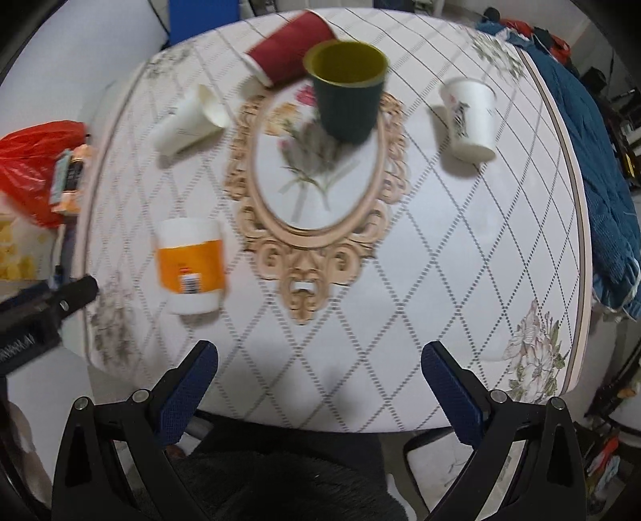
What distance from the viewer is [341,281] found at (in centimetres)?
25.6

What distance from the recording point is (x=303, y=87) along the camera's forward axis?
0.874 feet

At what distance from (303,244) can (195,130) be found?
7.80 inches

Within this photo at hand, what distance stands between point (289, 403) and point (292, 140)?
31.2cm

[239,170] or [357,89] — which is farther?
[239,170]

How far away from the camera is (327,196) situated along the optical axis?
0.260 meters

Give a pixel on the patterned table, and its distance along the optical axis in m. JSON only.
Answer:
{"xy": [441, 261], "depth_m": 0.245}

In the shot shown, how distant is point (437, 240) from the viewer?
246 millimetres

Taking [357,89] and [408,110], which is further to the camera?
[408,110]

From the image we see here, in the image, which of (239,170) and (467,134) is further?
(239,170)

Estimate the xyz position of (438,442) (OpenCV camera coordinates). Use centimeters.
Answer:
(30.8, 43.4, 46.4)

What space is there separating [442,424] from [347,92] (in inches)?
14.46

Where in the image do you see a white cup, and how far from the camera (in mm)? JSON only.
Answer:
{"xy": [188, 120], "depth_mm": 224}

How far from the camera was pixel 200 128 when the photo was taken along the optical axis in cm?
23.9

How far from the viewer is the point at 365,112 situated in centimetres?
19.5

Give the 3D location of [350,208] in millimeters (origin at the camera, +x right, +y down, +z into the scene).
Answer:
(34, -68, 257)

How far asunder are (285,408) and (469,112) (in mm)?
396

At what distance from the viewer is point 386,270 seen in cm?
25.1

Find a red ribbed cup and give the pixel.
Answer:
[291, 48]

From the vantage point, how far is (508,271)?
0.234 meters
